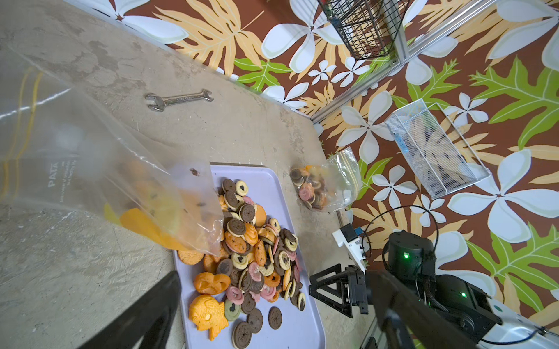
The surface at (407, 270) is at a depth of 341 millimetres.
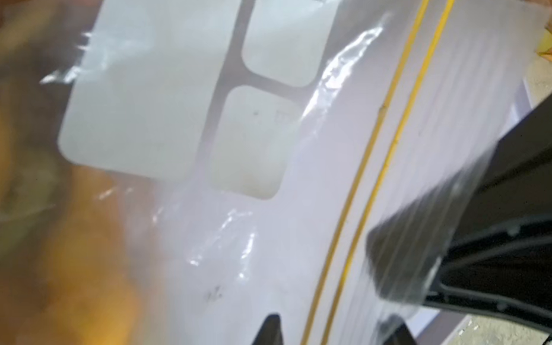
The surface at (407, 309) is at a depth of 94 millimetres.
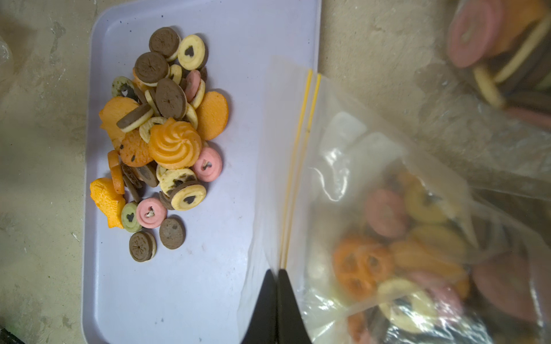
The lavender rectangular plastic tray @ (193, 283) is at a depth of 197 millimetres.
